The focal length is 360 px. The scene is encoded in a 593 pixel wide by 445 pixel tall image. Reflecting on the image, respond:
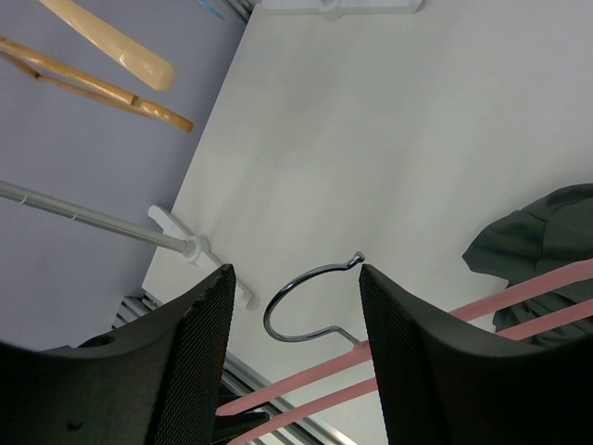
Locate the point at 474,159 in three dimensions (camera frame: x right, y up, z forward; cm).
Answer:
(23.3, 8.9, 48.1)

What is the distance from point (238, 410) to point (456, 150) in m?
0.434

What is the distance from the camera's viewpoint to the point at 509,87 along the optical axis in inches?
18.92

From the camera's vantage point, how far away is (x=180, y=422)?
8.4cm

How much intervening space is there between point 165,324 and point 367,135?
1.780 ft

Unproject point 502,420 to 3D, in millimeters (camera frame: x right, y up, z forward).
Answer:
(29, -28, 52)

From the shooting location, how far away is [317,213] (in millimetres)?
599

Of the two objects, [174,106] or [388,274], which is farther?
[174,106]

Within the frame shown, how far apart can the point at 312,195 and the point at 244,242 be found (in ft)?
0.527

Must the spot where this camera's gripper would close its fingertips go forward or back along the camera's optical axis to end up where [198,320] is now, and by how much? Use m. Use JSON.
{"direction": "back", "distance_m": 0.050}

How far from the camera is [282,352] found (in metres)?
0.572

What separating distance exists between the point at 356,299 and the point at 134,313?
530mm

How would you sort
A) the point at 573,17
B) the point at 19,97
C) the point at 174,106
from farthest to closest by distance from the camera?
the point at 174,106 > the point at 19,97 > the point at 573,17

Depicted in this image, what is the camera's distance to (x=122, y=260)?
80.6cm

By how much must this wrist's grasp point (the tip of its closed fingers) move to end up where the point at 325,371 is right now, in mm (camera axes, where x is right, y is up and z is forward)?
(16, -60, 50)

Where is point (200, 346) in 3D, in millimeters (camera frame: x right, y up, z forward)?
(-28, -33, 100)

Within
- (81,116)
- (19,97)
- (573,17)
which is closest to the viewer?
(573,17)

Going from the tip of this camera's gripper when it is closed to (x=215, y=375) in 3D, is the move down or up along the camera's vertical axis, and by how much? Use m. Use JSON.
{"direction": "down", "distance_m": 0.029}

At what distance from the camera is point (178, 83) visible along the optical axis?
787 millimetres

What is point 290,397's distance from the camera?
547 millimetres

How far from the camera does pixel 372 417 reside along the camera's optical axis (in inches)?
18.65

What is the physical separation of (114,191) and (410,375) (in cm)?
78.8

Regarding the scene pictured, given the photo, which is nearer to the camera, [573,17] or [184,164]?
[573,17]

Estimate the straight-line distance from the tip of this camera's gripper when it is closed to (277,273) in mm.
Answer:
469

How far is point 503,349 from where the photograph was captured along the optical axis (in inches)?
2.53

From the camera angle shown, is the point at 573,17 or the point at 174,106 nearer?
the point at 573,17

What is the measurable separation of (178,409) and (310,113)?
63.1 centimetres
